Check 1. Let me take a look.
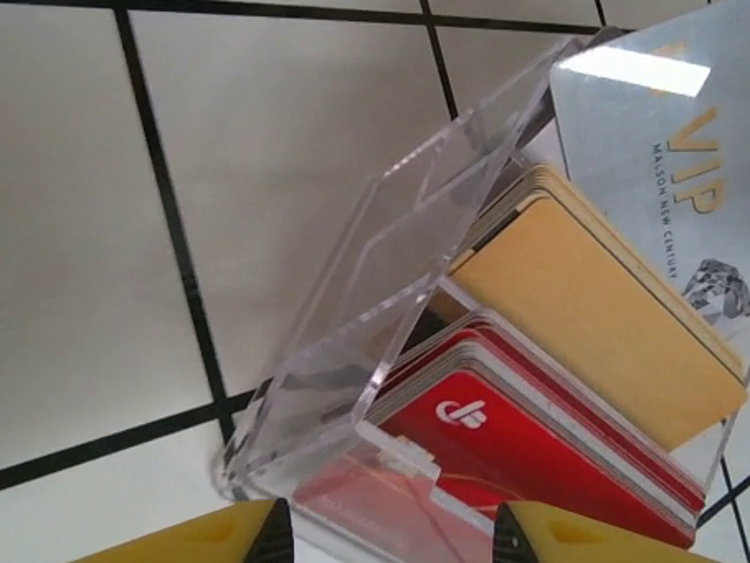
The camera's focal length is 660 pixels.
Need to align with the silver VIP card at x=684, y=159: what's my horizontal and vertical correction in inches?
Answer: 2.7 right / 1.3 up
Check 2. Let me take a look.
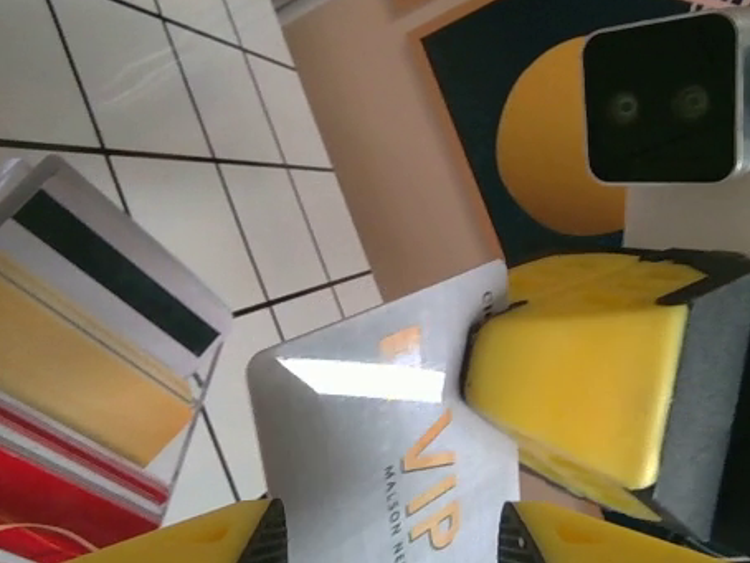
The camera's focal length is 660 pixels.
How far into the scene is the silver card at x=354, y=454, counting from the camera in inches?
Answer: 3.9
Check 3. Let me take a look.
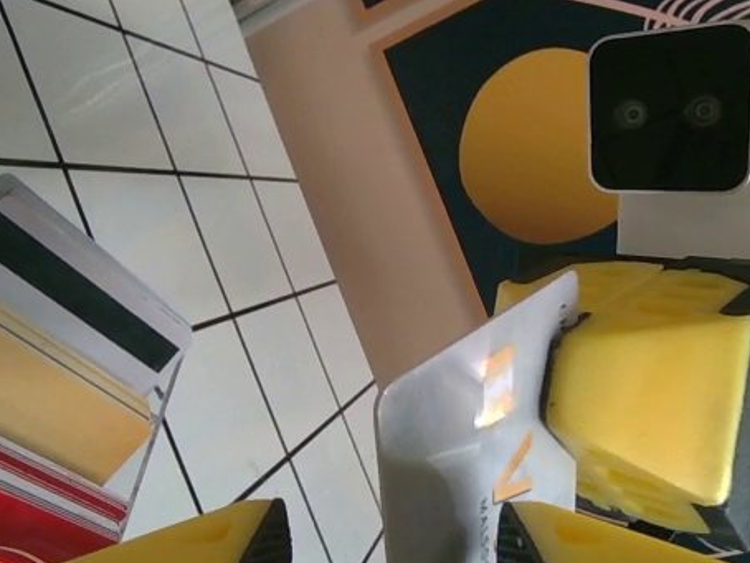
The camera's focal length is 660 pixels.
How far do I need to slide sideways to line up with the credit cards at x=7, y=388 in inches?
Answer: 4.5 left
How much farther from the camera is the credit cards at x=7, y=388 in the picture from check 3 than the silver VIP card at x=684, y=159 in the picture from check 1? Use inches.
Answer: 1.6
